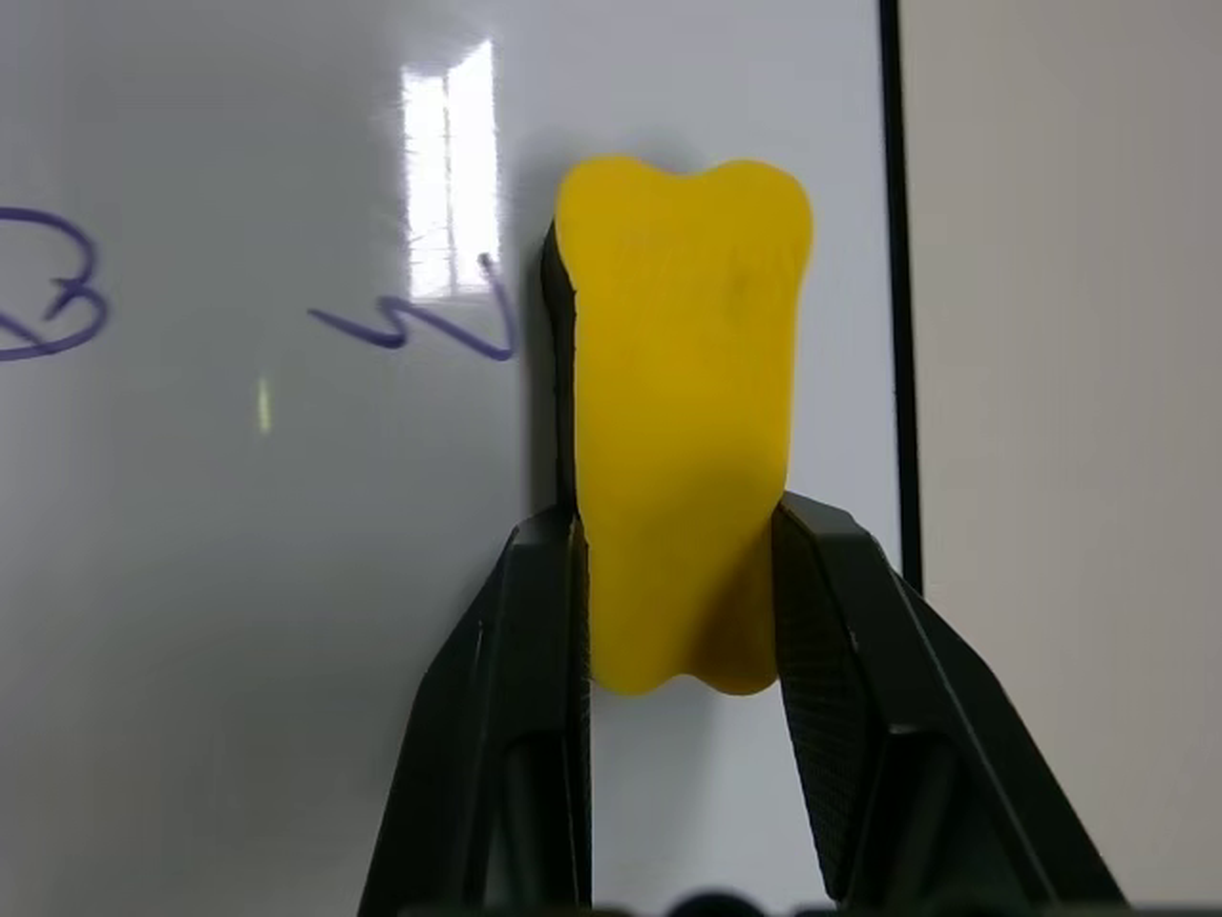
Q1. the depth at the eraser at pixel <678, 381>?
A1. roughly 9.2 centimeters

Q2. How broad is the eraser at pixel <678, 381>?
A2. roughly 2.8 centimeters

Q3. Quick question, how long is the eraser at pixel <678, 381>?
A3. roughly 6.1 centimeters

